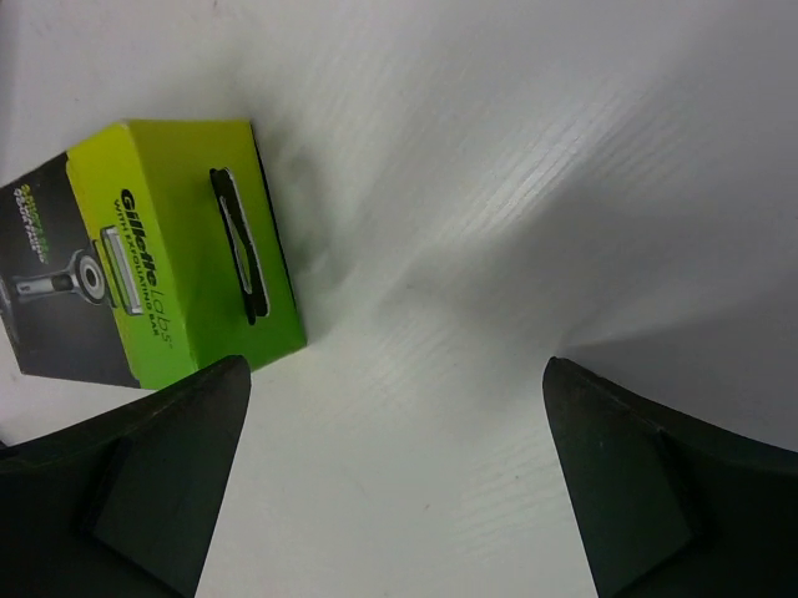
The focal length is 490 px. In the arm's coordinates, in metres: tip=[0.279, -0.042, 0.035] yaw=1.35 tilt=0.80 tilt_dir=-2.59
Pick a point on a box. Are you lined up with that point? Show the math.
Box: at (142, 264)
Spot straight below the gripper: (437, 328)
Offset right in the picture ≈ -0.089 m
Offset up in the picture ≈ 0.020 m
Picture right, in the arm's axes = (cos(yaw), sin(yaw)) = (cos(1.35), sin(1.35)) = (0.219, 0.976)
Picture up, in the arm's axes = (-sin(yaw), cos(yaw)) = (-0.976, 0.219)
Move = offset right × picture right + offset up × picture up = -0.089 × (0.219, 0.976) + 0.020 × (-0.976, 0.219) = (-0.039, -0.082) m
New position = tip + move = (0.279, -0.042) + (-0.039, -0.082) = (0.240, -0.124) m
Length of the move = √((-0.039)² + (-0.082)²) = 0.091 m
Lined up (within 0.02 m)? 0.091 ≥ 0.02, so no
